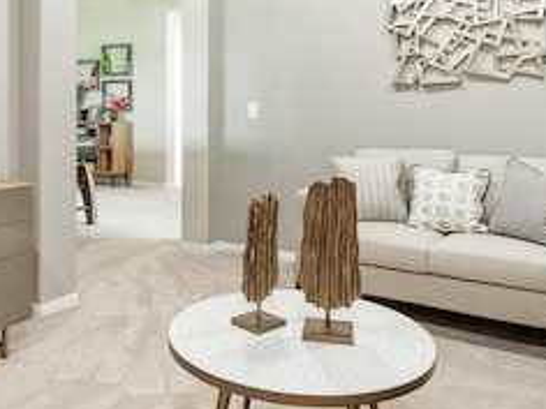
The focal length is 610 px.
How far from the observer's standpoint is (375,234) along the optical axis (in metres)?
3.44

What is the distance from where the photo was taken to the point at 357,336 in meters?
2.01

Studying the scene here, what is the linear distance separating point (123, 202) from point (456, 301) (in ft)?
16.1

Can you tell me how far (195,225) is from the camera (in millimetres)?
4907

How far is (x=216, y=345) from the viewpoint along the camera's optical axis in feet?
6.12

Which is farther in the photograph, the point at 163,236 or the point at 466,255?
the point at 163,236

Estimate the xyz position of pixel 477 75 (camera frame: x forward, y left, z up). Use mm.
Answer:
(3818, -1243, 826)

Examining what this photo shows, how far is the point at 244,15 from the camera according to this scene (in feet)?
15.0

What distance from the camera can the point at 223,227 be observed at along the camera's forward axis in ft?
16.1

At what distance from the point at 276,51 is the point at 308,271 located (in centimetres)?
290

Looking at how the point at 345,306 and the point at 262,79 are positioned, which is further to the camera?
the point at 262,79

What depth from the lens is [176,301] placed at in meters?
3.66

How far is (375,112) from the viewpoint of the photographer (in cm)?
418

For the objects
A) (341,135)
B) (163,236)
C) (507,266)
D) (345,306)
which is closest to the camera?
(345,306)

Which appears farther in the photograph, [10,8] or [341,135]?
[341,135]

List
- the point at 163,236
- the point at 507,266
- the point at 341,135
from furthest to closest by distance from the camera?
the point at 163,236 > the point at 341,135 > the point at 507,266

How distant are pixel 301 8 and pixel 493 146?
5.33 ft

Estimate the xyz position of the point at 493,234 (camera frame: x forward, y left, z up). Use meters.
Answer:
(3.42, -1.14, -0.12)

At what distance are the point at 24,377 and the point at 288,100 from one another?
2.66 meters

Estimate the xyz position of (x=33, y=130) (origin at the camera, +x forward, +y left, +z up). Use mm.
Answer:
(3191, 1319, 413)

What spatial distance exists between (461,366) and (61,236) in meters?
2.13

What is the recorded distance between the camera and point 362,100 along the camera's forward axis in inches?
166

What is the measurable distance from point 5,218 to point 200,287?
149 centimetres
